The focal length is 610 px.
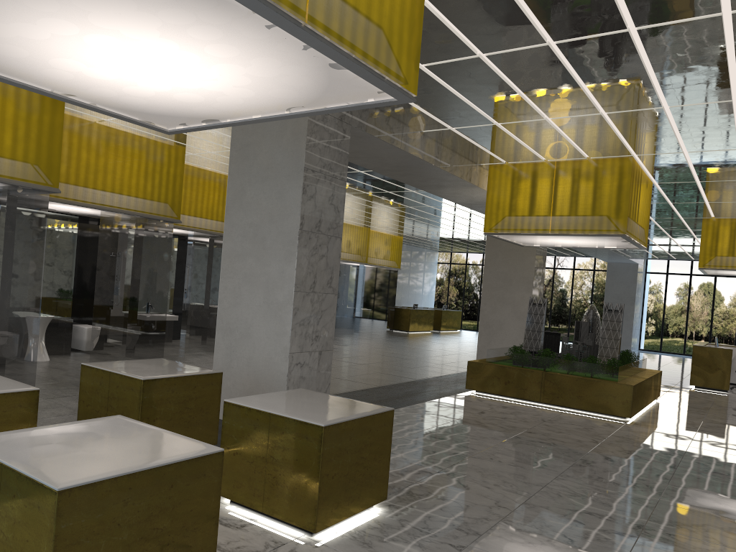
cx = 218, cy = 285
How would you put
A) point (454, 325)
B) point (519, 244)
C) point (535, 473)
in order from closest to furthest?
point (535, 473) → point (519, 244) → point (454, 325)

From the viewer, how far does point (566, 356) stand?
1515cm

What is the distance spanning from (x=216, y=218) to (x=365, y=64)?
15.4 m

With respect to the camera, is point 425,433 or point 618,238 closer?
point 425,433

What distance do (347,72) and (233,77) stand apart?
95 cm

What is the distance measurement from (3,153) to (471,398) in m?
12.1

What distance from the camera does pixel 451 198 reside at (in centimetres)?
1812

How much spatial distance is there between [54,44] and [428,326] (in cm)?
3895

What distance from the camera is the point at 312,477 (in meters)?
5.97

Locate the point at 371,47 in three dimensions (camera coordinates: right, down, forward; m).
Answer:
(1.16, -1.79, 4.63)

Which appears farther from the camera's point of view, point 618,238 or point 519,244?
point 519,244

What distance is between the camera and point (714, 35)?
24.4ft

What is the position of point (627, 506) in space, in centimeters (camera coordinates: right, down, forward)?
(520, 282, 782)

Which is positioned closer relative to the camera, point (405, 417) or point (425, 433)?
point (425, 433)

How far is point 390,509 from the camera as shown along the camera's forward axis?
277 inches

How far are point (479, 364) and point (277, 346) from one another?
826 cm

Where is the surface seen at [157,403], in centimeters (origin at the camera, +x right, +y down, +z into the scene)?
(-80, 151, 785)

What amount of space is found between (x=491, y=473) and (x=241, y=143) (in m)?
6.55

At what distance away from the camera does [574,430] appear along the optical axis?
12.3 m

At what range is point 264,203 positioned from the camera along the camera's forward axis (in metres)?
10.4

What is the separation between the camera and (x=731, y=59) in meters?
8.19

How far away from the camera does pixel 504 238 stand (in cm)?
1636

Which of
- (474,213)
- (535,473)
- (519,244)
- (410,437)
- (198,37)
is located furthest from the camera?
(474,213)
